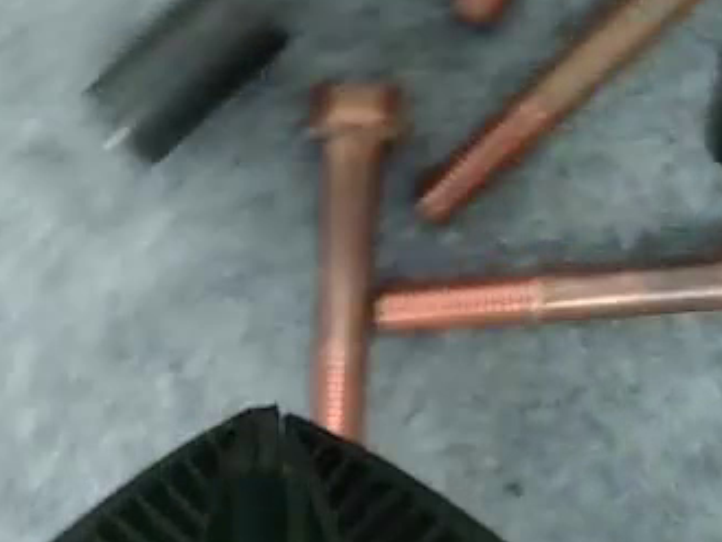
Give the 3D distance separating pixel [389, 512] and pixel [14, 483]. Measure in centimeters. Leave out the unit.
11

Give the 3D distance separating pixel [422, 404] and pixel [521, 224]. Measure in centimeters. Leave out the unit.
4

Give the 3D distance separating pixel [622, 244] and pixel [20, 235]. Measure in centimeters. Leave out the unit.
11

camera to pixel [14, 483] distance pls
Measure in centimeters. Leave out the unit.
19

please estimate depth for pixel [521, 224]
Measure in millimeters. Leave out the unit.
183

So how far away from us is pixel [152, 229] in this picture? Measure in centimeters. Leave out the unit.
18

